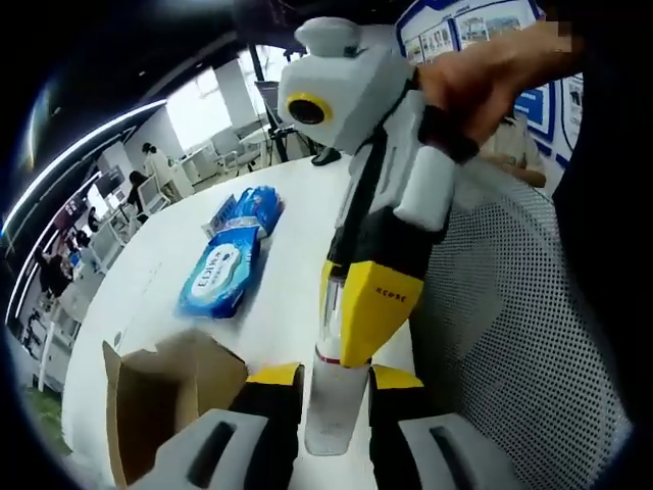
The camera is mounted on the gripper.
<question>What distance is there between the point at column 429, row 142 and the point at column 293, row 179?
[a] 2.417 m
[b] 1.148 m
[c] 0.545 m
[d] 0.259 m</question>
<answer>c</answer>
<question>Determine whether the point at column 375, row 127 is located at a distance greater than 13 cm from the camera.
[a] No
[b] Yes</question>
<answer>a</answer>
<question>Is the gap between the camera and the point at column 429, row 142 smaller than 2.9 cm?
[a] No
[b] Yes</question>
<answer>a</answer>
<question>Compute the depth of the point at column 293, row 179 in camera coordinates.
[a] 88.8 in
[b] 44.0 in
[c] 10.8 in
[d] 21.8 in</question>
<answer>d</answer>
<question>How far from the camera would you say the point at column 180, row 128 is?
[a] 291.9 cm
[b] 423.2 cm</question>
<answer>a</answer>
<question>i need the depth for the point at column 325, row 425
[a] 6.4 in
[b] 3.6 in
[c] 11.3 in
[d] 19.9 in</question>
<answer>b</answer>
